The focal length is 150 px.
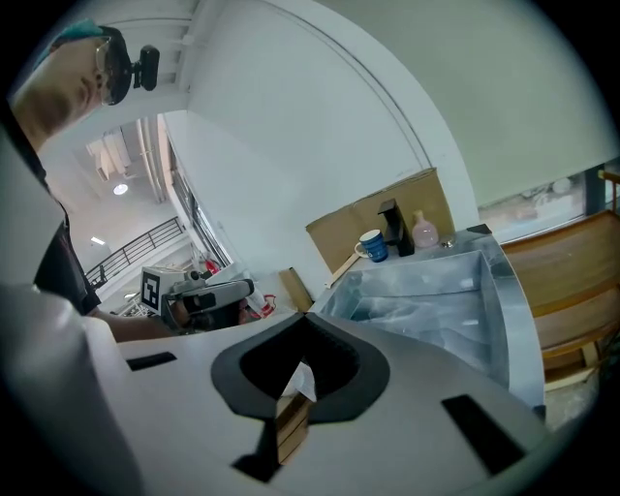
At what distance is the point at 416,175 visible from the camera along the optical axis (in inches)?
14.17

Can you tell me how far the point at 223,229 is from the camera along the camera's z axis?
174.1cm

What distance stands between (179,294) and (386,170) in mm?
611

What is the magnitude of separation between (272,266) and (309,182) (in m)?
0.909

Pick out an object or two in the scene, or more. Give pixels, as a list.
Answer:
- small clear pinkish bottle [424, 232]

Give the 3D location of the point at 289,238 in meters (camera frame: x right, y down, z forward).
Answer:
(-0.131, -0.033, 0.949)

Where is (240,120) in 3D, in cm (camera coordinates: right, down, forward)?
(-41.2, -74.4, 67.9)

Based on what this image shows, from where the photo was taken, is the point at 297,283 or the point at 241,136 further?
the point at 297,283

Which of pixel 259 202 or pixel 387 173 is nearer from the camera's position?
pixel 387 173

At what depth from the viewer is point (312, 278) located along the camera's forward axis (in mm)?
1013

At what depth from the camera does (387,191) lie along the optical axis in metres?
0.441

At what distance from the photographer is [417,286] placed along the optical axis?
1.243 ft

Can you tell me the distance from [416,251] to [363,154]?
0.367m

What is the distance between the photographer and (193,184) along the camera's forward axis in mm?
1774

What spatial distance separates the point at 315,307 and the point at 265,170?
2.472 ft

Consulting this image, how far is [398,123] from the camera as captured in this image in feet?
1.074

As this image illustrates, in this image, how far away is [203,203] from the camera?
1.820 metres

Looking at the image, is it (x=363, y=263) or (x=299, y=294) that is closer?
(x=363, y=263)
